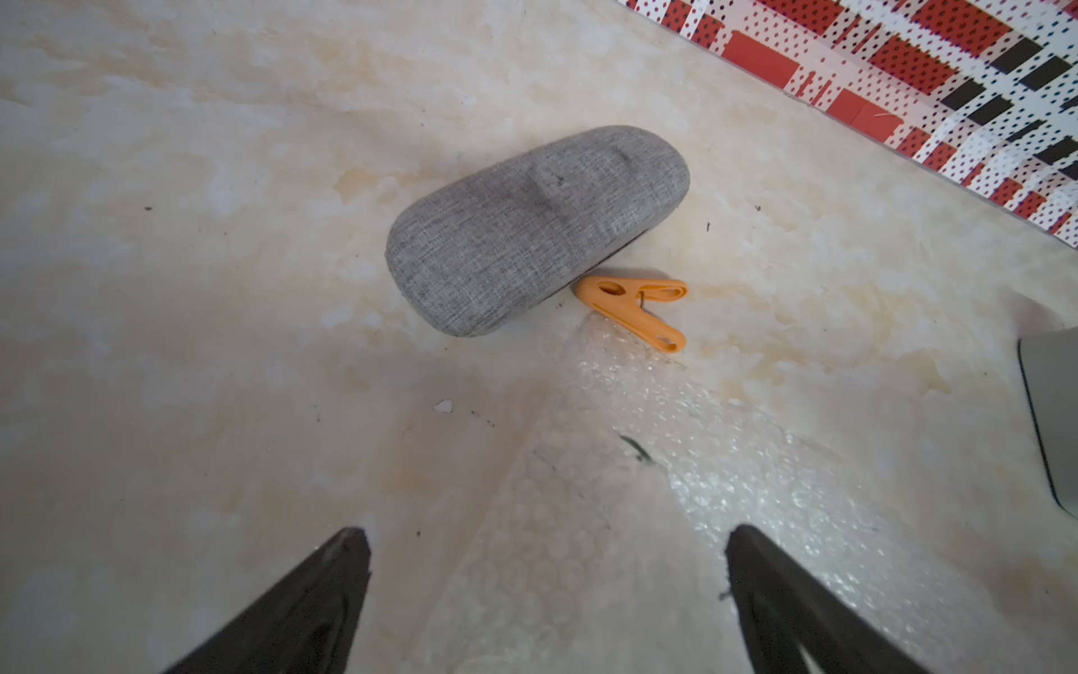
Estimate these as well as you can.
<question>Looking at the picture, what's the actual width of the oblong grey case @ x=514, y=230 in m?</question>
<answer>0.057 metres.</answer>
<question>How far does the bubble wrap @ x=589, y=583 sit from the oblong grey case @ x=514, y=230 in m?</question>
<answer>0.134 metres.</answer>
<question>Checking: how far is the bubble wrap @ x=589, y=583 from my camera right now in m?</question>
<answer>0.148 metres.</answer>
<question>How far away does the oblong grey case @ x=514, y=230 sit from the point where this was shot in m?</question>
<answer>0.151 metres.</answer>
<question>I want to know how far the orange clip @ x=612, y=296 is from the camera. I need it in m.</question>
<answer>0.185 metres.</answer>
